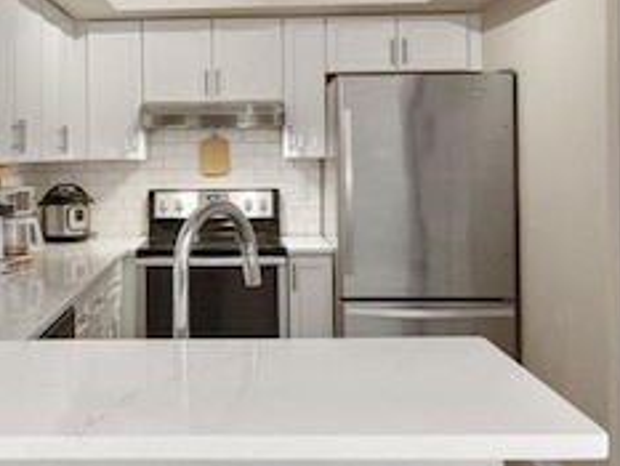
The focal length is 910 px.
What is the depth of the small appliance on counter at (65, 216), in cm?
485.9
